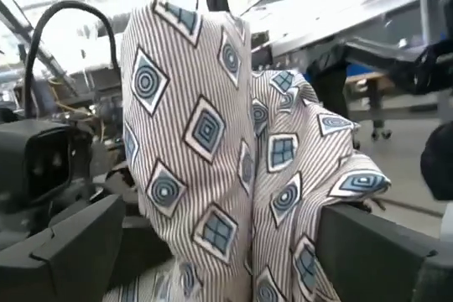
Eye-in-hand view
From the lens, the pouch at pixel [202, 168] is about 10 cm away.
